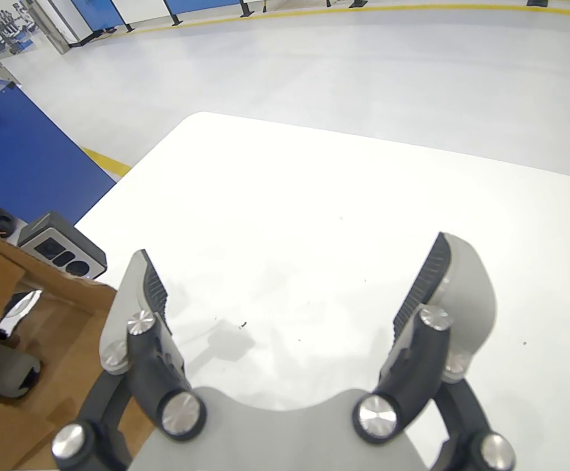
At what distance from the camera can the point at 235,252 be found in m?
0.419

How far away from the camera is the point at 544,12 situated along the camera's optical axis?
6.236 ft

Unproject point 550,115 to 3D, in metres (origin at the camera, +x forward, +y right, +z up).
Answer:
(1.323, 1.361, 0.609)

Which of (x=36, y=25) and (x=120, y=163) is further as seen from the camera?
(x=36, y=25)

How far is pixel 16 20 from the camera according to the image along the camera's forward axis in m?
4.182

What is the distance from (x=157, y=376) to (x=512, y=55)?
8.249 feet

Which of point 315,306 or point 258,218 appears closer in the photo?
point 315,306

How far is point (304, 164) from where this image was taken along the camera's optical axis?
0.496 m

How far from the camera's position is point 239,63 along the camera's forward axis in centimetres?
258.8

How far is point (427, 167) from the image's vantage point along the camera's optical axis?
0.430 metres

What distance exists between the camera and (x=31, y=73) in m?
4.217

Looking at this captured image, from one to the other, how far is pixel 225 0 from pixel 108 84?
196.7cm

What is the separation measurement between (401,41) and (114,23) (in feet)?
17.246

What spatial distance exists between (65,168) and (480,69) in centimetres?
244.0

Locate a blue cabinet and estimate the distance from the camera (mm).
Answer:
(6,149), 977 mm

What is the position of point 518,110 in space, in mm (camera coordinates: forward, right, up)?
(1394, 1246, 660)

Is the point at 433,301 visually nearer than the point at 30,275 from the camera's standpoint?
Yes

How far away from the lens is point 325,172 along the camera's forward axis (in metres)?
0.472
